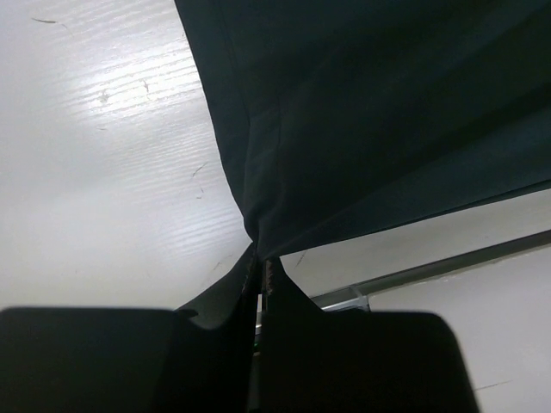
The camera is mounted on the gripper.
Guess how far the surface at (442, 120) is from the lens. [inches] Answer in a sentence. The estimated depth of the surface at (442, 120) from the camera is 8.7 inches.
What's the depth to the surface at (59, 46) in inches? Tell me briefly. The surface at (59, 46) sits 8.2 inches from the camera.
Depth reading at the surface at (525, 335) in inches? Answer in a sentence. The distance between the camera and the surface at (525, 335) comes out to 12.2 inches.
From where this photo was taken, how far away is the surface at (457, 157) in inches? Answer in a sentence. The photo places the surface at (457, 157) at a depth of 9.0 inches.
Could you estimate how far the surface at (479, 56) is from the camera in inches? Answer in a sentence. In camera coordinates, the surface at (479, 56) has a depth of 8.2 inches.
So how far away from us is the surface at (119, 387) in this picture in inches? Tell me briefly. The surface at (119, 387) is at a depth of 1.2 inches.
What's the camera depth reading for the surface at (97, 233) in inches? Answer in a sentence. In this image, the depth of the surface at (97, 233) is roughly 10.0 inches.
